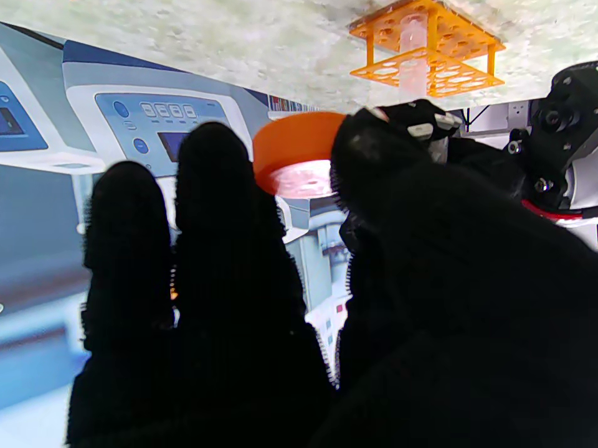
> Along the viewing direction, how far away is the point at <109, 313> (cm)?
8.6 centimetres.
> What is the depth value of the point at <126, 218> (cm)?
8.6 centimetres.
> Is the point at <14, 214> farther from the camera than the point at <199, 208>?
Yes.
